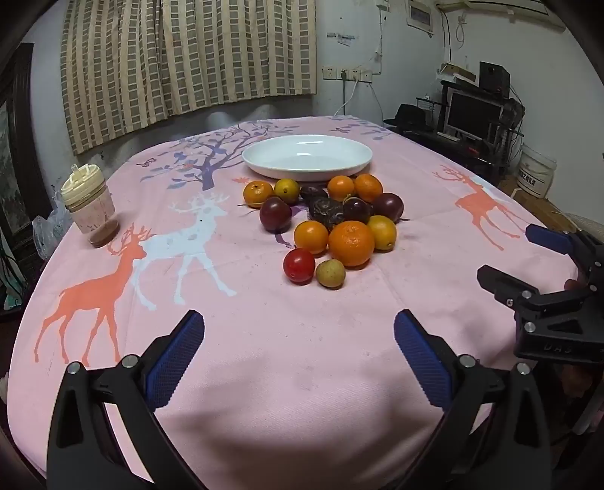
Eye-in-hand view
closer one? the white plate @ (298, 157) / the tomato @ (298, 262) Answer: The tomato.
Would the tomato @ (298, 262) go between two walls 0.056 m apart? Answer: Yes.
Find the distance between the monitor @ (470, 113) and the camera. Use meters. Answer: 1.009 m.
